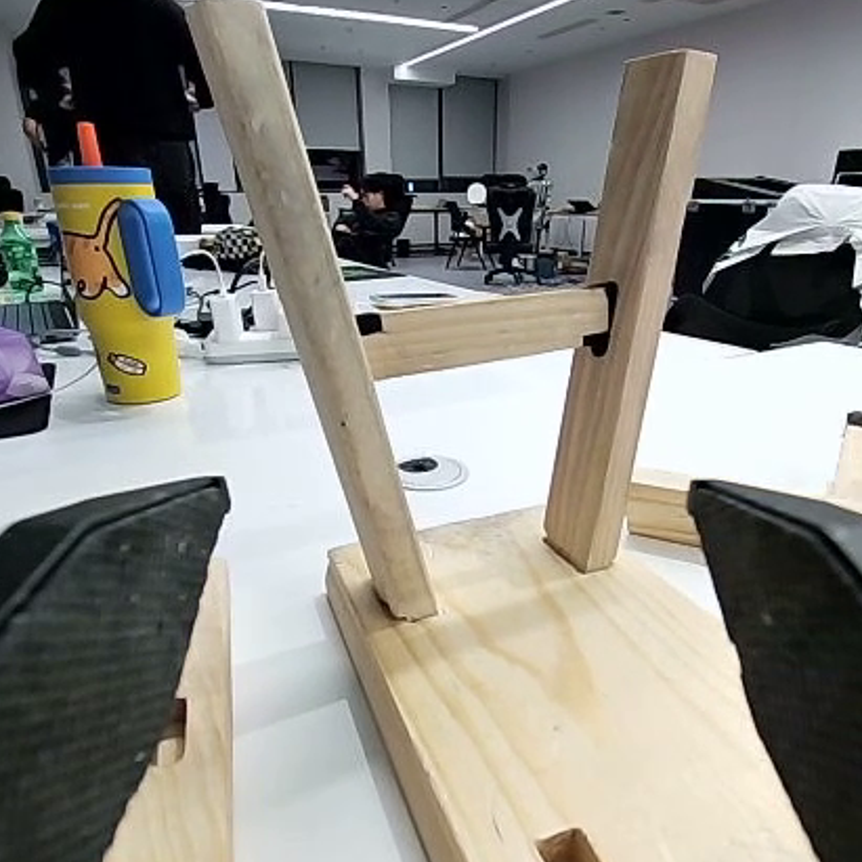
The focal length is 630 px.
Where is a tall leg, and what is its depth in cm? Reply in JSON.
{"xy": [667, 89], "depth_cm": 23.1}
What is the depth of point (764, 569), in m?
0.076
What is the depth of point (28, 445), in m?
0.526
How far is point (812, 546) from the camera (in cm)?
6.7
